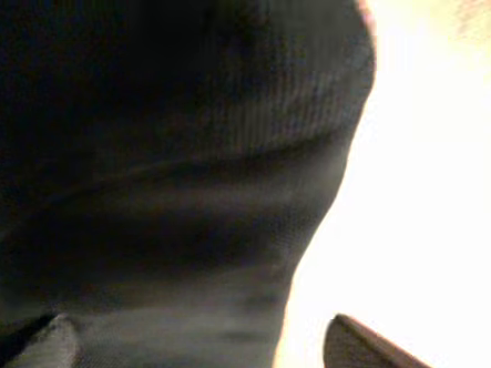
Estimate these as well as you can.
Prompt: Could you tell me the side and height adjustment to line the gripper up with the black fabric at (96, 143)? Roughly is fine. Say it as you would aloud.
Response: left: two centimetres; up: five centimetres

